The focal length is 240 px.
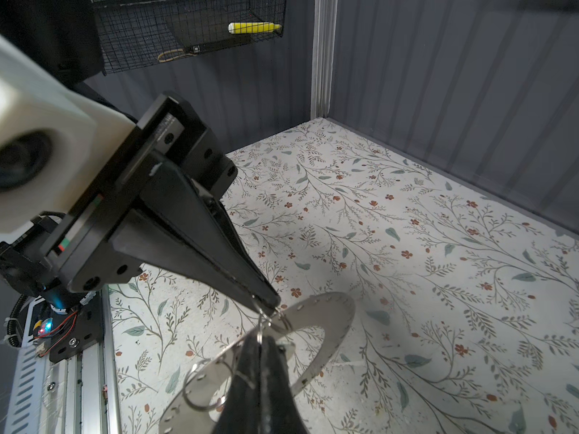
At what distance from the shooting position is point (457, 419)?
292 millimetres

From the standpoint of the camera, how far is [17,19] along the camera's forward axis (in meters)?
0.09

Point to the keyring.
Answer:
[196, 400]

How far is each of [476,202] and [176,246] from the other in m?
0.59

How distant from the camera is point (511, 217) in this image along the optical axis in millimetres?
495

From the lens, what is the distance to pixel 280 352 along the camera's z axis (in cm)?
8.7

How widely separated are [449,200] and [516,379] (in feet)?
0.99

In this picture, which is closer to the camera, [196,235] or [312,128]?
[196,235]

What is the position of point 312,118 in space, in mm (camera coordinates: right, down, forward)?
(73, -328, 867)

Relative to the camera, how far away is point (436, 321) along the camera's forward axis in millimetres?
364

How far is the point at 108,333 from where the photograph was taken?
13.60 inches

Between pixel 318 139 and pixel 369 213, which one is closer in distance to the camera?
pixel 369 213

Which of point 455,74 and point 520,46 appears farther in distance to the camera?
point 455,74

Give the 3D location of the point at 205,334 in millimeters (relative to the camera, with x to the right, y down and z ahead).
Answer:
(-124, 161, 346)

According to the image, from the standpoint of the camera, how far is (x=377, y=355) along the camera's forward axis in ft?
1.09

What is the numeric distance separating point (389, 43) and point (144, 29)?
55.4cm

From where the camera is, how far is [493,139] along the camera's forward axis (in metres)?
0.53

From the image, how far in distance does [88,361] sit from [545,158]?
804 millimetres
